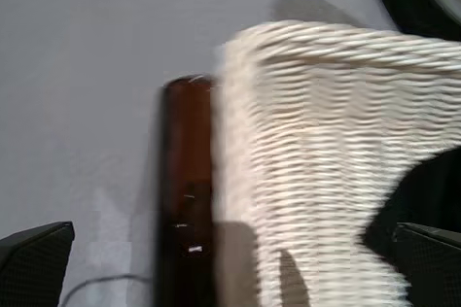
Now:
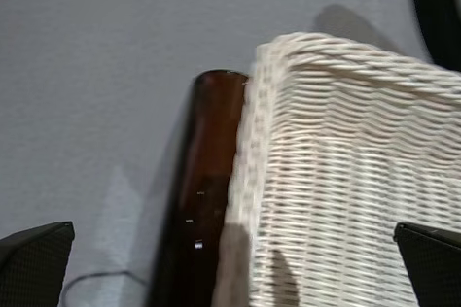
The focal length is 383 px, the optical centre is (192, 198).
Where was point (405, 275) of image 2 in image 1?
hidden
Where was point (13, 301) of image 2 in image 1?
on the gripper
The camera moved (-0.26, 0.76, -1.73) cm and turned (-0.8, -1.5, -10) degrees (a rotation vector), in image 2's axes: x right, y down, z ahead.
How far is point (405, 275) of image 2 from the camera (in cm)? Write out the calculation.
In image 1: hidden, so can't triangulate
Depth ≈ 24.2 cm
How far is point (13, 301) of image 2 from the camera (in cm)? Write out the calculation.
In image 1: it moves with the camera, so can't triangulate
Depth ≈ 7.9 cm
